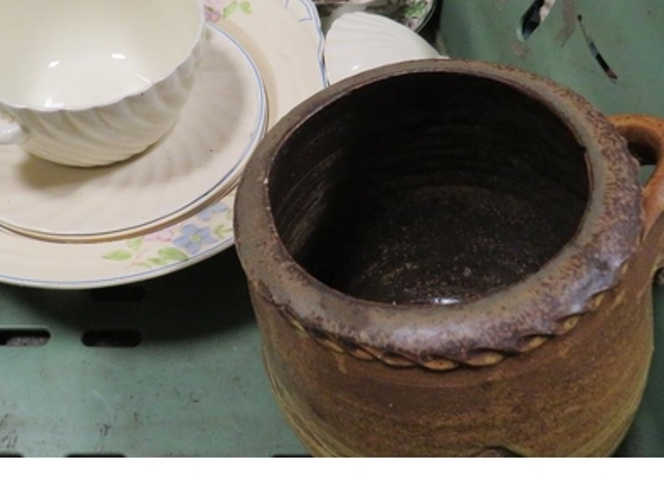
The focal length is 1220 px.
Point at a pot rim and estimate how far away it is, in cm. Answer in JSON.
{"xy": [466, 318], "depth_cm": 42.5}
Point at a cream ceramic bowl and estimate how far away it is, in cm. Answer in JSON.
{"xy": [74, 56], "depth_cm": 67.6}
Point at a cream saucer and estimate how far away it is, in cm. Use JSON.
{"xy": [125, 182], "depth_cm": 59.1}
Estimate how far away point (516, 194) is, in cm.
54.4
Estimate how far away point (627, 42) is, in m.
0.559
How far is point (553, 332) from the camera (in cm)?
42.5
